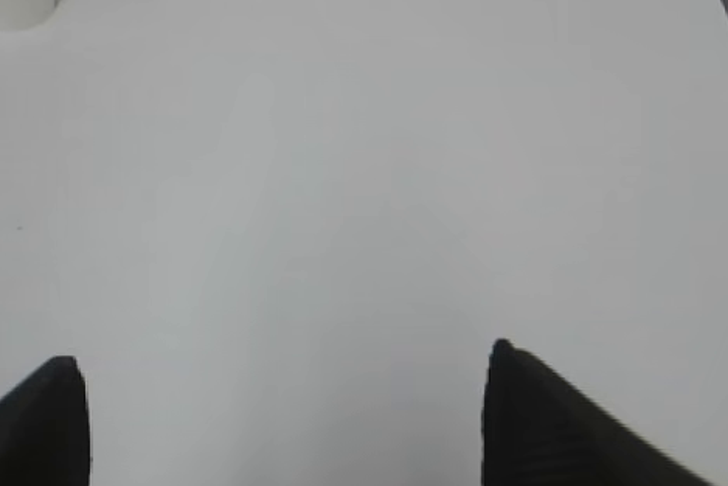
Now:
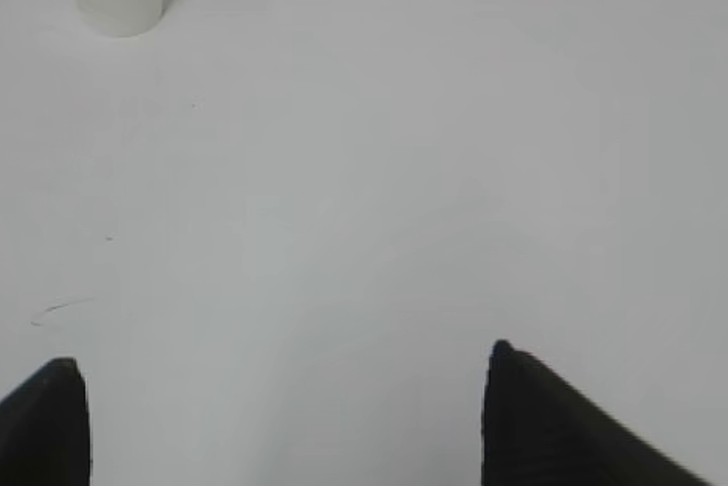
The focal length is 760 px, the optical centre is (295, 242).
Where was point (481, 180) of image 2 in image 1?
[374, 142]
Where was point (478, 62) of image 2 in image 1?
[365, 30]
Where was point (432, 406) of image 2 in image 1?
[338, 353]
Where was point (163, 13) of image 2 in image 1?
[57, 4]
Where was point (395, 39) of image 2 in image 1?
[285, 13]
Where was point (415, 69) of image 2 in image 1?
[306, 40]
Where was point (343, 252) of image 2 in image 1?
[249, 221]
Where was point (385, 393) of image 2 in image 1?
[295, 347]
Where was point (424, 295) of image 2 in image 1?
[326, 254]
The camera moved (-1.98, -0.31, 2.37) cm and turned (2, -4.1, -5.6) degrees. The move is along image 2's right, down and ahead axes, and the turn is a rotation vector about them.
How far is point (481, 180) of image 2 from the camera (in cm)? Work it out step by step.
Same point in image 1: (374, 142)
Lens distortion: small
With the camera's turn undone = (374, 142) rotated by (-2, 4.1, 5.6) degrees = (437, 179)
Disparity in x = 437 - 481 = -44 px
Pixels from centre = 437 - 295 = 142 px
Depth = (focal length * move right - pixels from centre * move ahead) / disparity = (760 * (-1.98) - 142 * 2.37) / (-44) = (-1504.8 - 336.54) / (-44) = -1841.34 / (-44) = 41.8 cm
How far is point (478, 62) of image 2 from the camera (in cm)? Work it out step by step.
Same point in image 1: (365, 30)
Lens distortion: small
With the camera's turn undone = (365, 30) rotated by (-2, 4.1, 5.6) degrees = (439, 67)
Disparity in x = 439 - 478 = -39 px
Pixels from centre = 439 - 295 = 144 px
Depth = (focal length * move right - pixels from centre * move ahead) / disparity = (760 * (-1.98) - 144 * 2.37) / (-39) = (-1504.8 - 341.28) / (-39) = -1846.08 / (-39) = 47.3 cm
